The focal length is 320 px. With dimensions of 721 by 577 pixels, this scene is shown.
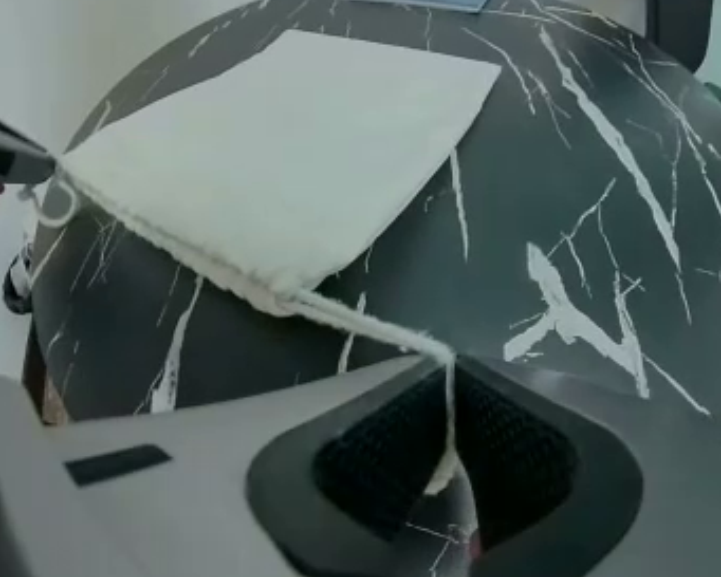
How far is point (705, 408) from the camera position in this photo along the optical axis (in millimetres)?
105

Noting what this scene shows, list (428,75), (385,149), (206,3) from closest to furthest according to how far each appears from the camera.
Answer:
1. (385,149)
2. (428,75)
3. (206,3)

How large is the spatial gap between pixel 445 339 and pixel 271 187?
141 mm

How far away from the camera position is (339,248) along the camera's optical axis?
0.577 ft

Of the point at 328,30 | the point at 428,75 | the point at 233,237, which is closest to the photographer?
the point at 233,237

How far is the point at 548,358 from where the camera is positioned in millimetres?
138

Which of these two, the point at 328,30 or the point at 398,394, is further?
the point at 328,30

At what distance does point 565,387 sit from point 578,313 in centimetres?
8.6

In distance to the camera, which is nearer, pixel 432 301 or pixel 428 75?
pixel 432 301

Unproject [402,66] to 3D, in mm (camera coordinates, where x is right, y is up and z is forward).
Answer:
(31, 212, 258)

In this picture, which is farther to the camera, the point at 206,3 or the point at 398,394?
the point at 206,3

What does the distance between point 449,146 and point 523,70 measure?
154mm

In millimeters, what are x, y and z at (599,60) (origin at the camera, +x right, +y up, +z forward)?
(271, 259, 235)

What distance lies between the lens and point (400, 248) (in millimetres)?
178

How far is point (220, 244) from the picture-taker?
189 millimetres

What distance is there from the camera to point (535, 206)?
17.3 centimetres

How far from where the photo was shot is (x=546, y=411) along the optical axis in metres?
0.070

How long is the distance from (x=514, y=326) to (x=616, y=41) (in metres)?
0.457

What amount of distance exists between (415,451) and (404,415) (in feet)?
0.062

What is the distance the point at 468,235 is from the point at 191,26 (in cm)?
69.8

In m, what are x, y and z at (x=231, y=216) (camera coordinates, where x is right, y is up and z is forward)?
(-0.080, 0.041, 0.196)

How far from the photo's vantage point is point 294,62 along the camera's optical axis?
0.287 meters

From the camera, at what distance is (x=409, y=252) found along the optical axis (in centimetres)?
17.6
